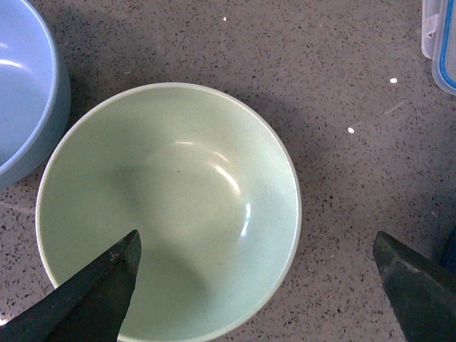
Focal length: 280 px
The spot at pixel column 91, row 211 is 1.0 inches above the counter.
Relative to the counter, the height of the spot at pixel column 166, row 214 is 0.0 inches.
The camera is 7.9 inches above the counter.
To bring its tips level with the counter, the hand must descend 3.9 inches.
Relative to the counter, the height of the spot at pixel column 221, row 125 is 1.4 inches.
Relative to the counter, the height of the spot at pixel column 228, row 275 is 0.7 inches.
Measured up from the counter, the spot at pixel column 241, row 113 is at 2.2 inches.
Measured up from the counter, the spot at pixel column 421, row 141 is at 0.0 inches.
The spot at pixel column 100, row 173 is 1.0 inches above the counter.
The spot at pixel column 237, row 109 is 2.2 inches above the counter.
